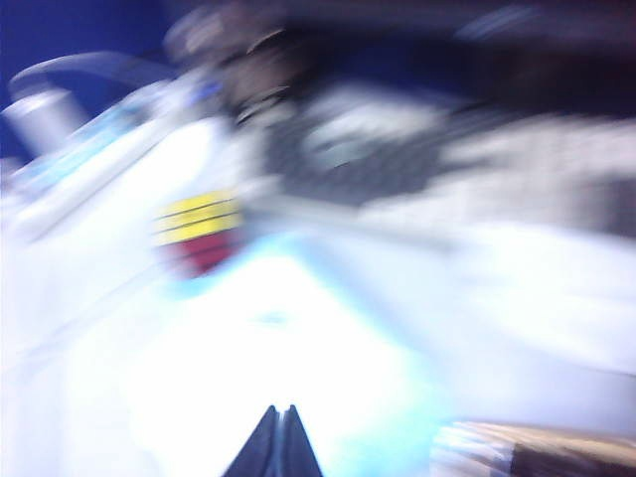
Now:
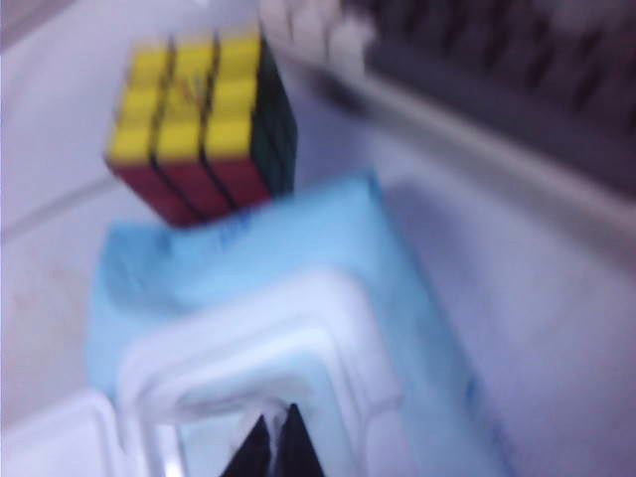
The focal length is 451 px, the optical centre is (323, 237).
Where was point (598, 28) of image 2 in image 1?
[367, 161]
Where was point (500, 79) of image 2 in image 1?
[337, 186]
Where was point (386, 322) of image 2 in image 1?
[310, 268]
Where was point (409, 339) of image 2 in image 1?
[320, 272]
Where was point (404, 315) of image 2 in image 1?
[317, 266]
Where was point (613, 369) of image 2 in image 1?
[408, 281]
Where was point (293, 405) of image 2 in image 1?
on the gripper
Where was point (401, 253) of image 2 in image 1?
[312, 250]
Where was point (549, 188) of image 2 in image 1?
[365, 221]
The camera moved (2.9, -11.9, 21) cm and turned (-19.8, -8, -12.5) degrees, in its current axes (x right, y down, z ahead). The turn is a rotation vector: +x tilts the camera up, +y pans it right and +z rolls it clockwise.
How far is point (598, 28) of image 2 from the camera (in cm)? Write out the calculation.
Match in image 1: (367, 161)
Lens distortion: small
With the camera's turn undone = (367, 161) rotated by (19.8, 8, 12.5) degrees = (479, 1)
Shift in x = 479 − 598 = -119 px
Pixels from centre = 479 − 323 = 156 px
Depth = (focal length × move right − pixels from centre × move ahead) ÷ shift = (451 × 2.9 − 156 × 21) ÷ (-119) = (1307.9 − 3276) ÷ (-119) = -1968.1 ÷ (-119) = 16.5 cm
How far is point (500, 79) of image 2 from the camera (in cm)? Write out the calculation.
Match in image 1: (337, 186)
Lens distortion: small
With the camera's turn undone = (337, 186) rotated by (19.8, 8, 12.5) degrees = (436, 26)
Shift in x = 436 − 500 = -64 px
Pixels from centre = 436 − 323 = 113 px
Depth = (focal length × move right − pixels from centre × move ahead) ÷ shift = (451 × 2.9 − 113 × 21) ÷ (-64) = (1307.9 − 2373) ÷ (-64) = -1065.1 ÷ (-64) = 16.6 cm
